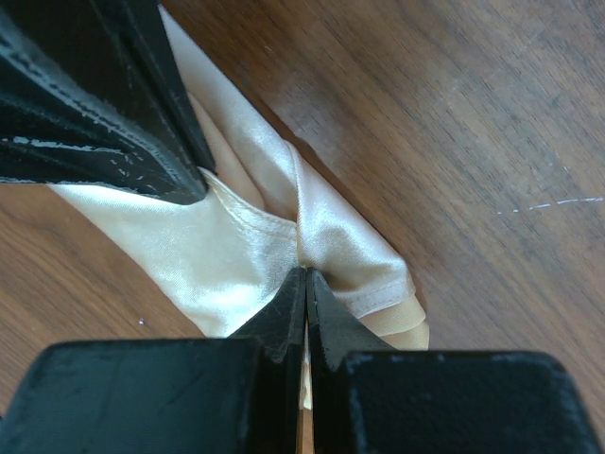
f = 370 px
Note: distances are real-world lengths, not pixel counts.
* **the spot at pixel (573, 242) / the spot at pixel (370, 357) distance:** 5.2 inches
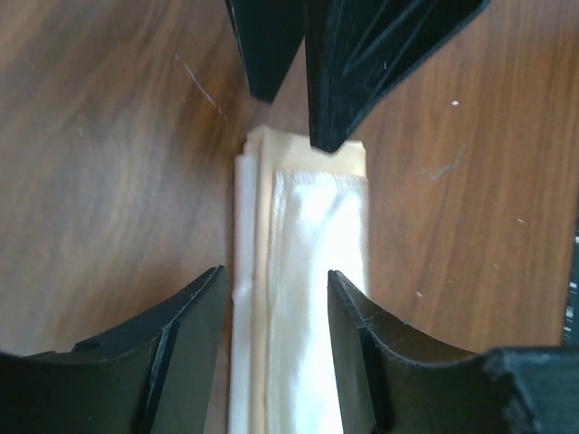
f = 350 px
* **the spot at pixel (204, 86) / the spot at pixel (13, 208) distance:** 4.5 inches
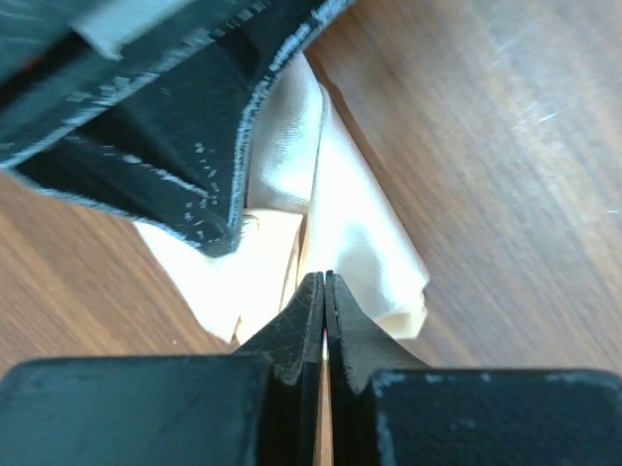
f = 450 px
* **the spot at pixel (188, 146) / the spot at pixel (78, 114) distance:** 1.3 inches
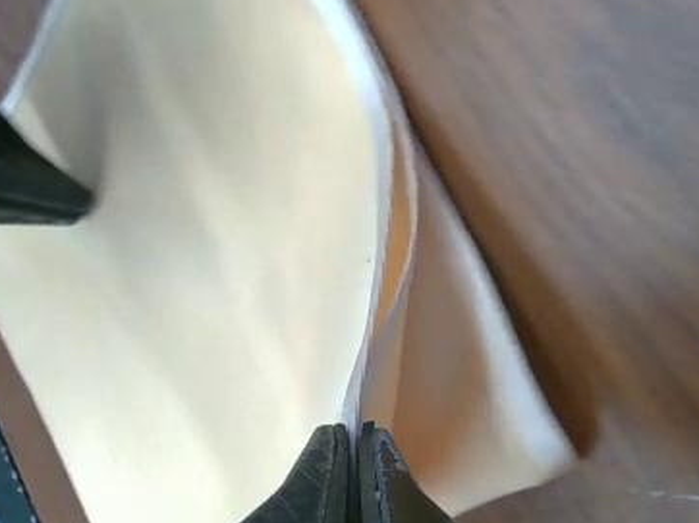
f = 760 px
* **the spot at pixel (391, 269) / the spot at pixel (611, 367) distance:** 2.5 inches
